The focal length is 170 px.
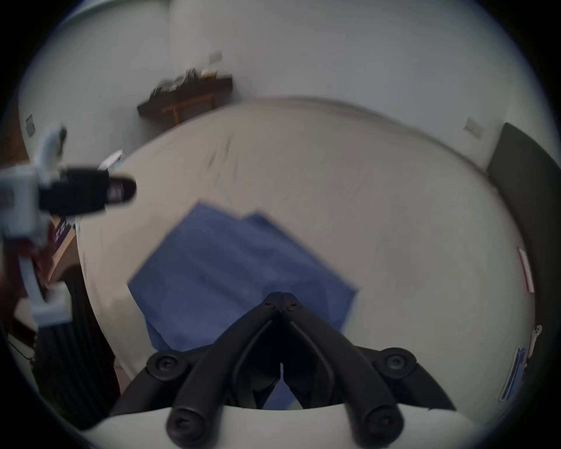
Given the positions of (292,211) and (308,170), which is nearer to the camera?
(292,211)

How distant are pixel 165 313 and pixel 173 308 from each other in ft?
0.047

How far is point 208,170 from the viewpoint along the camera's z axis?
358 mm

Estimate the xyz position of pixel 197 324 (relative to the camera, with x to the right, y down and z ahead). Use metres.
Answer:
(-0.091, 0.109, 0.147)

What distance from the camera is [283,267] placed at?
0.183 m

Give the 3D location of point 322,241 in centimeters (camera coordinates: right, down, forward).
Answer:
(5.9, 2.3, 22.6)

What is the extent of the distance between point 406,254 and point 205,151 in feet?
1.789

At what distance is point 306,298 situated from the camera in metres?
0.164

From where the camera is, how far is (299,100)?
96.5 centimetres

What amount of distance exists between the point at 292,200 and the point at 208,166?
0.785ft

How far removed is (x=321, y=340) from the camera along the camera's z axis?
60mm

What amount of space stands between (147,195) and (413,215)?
1.913ft

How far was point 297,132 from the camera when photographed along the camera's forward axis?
50.8 centimetres

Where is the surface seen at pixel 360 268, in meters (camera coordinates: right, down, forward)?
(0.104, 0.057, 0.196)

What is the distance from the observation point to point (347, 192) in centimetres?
29.4

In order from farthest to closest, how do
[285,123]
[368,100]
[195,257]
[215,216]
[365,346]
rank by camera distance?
1. [368,100]
2. [285,123]
3. [215,216]
4. [195,257]
5. [365,346]

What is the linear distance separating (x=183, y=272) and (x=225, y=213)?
11.2 centimetres

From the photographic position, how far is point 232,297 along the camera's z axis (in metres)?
0.170

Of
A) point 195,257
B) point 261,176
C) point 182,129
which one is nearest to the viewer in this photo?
point 195,257

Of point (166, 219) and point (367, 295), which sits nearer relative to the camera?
point (367, 295)

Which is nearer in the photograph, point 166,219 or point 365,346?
point 365,346

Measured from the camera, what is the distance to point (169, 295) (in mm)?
170

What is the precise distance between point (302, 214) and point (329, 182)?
10.6 centimetres
